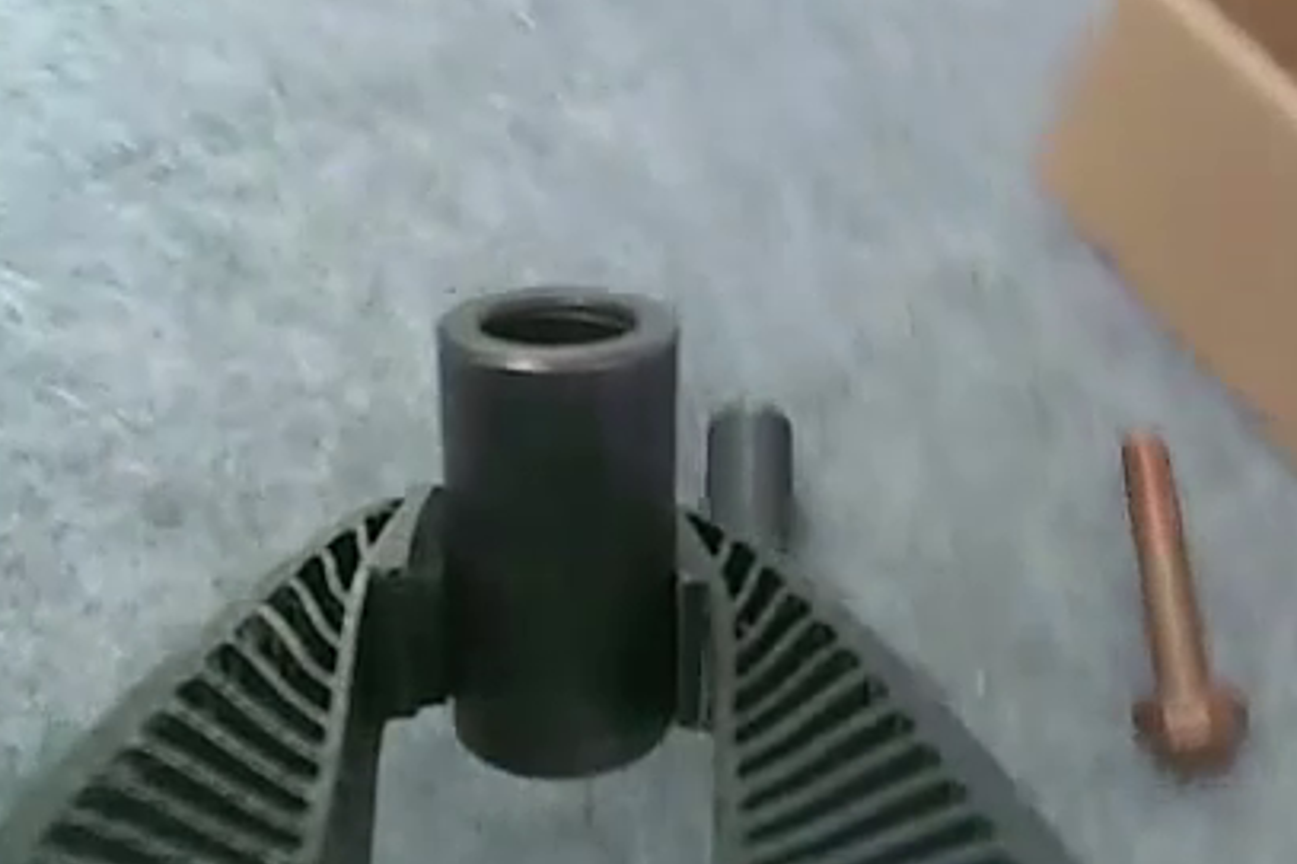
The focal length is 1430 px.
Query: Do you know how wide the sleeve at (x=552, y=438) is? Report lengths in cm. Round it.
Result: 2 cm
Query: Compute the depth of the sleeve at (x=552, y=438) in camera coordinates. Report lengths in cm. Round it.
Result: 12 cm
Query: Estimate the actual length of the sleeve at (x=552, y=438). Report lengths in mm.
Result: 43 mm
